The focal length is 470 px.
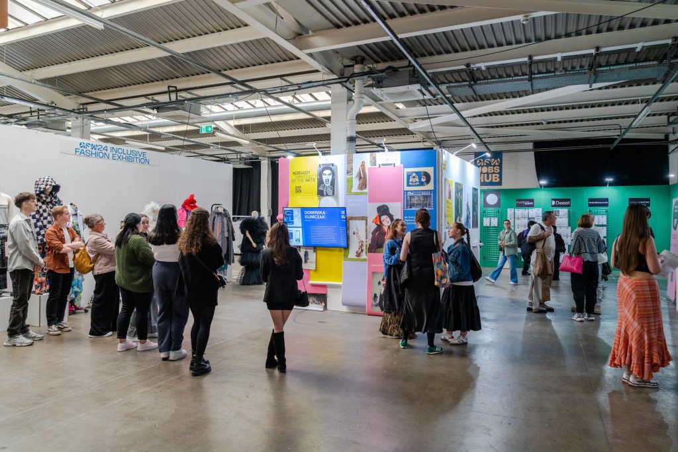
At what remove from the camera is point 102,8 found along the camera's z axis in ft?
19.1

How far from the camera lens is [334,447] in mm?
2799

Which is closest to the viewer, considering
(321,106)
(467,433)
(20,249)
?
(467,433)

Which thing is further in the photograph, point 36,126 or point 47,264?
point 36,126

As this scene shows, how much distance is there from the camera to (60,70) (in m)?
8.00

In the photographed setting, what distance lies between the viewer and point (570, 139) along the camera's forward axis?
12.9 meters

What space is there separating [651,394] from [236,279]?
8591 mm

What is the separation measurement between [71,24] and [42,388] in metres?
4.94

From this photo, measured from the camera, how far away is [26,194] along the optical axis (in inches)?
192

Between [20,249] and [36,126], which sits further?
[36,126]

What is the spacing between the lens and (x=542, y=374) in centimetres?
422

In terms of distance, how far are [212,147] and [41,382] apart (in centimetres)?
1241

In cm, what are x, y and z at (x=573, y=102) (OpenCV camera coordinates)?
(423, -222, 840)

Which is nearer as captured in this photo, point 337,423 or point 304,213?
point 337,423

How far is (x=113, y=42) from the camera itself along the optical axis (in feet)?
22.7

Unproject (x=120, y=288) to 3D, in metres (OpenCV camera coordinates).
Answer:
(-2.26, 0.65, 4.80)

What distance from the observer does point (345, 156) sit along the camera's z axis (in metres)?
7.17

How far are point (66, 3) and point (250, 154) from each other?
1221 centimetres

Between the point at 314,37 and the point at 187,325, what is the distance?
4157 millimetres

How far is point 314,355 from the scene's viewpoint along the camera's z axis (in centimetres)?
472

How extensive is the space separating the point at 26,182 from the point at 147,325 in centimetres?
371

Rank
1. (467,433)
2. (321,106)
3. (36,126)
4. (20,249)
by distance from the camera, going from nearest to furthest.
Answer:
(467,433), (20,249), (321,106), (36,126)

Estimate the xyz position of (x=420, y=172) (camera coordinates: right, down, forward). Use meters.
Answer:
(1.17, -0.77, 6.66)
